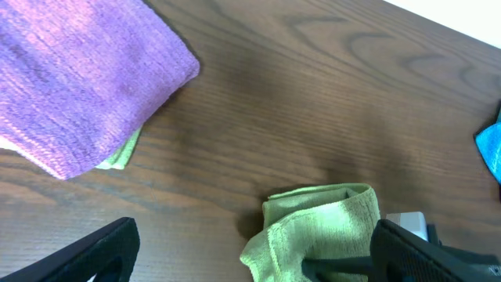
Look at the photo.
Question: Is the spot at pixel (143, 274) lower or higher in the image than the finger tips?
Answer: The spot at pixel (143, 274) is lower in the image.

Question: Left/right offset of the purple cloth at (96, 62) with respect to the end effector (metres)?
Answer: Maybe 0.120 m to the left.

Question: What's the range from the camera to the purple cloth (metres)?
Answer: Its depth is about 0.194 m.

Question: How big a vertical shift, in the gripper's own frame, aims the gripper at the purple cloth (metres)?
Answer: 0.041 m up relative to the gripper axis.

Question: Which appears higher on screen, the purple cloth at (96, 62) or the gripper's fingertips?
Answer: In the photo, the purple cloth at (96, 62) appears higher than the gripper's fingertips.

